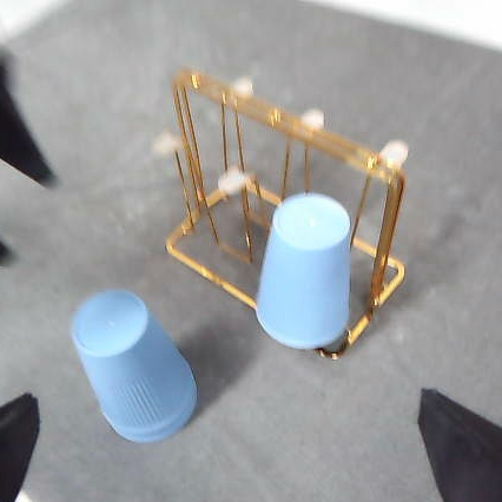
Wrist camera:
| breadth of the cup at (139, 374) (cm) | 6.8 |
